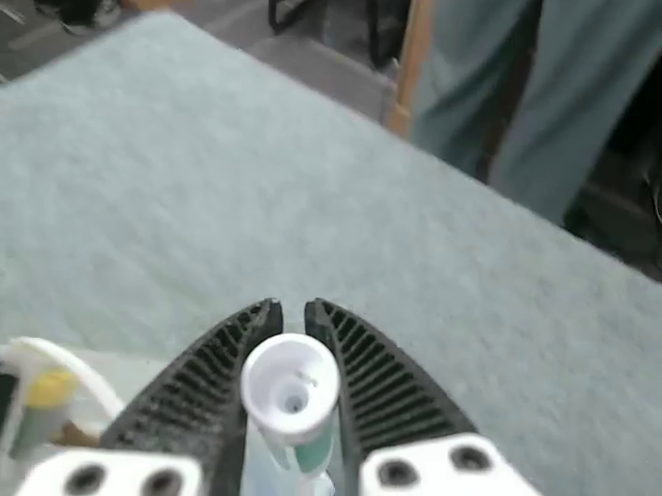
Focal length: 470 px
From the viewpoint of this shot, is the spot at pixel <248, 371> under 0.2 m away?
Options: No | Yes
Yes
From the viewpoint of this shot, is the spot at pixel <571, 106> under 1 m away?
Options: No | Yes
Yes
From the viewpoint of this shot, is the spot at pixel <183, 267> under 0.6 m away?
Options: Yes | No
Yes
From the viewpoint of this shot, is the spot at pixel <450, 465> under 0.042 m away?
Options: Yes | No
No
